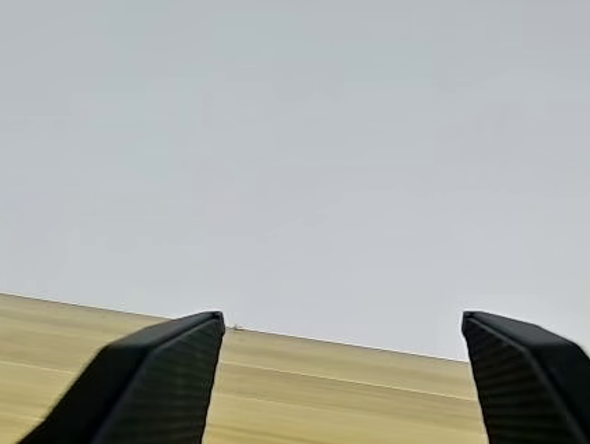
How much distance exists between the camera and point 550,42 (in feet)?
2.037

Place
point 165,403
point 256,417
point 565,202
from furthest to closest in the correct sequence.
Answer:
1. point 565,202
2. point 256,417
3. point 165,403

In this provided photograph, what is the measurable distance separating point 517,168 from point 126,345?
0.685 m

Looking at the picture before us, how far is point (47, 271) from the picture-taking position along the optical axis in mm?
818

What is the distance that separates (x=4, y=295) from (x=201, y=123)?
0.496 meters

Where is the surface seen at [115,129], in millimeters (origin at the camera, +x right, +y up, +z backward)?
(-292, 148, -766)

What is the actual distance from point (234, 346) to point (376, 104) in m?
0.431

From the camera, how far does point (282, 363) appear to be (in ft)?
1.869

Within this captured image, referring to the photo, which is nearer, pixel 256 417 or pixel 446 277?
pixel 256 417

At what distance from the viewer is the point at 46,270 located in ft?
2.686

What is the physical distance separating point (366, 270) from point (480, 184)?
0.227 metres

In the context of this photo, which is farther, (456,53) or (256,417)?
(456,53)

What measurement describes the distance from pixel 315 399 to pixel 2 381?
30.9 centimetres

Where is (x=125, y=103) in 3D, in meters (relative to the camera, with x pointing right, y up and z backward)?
(-0.272, 0.188, -0.759)

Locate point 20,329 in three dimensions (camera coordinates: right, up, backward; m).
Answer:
(-0.377, -0.151, -0.614)

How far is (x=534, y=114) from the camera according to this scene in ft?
2.064

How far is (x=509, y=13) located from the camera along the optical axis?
0.631m

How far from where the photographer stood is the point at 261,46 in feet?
2.310

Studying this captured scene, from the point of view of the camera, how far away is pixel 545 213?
63.2 centimetres

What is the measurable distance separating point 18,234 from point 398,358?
27.94 inches

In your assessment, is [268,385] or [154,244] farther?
[154,244]

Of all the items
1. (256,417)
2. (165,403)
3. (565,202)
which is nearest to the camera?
(165,403)

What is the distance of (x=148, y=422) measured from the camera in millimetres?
68
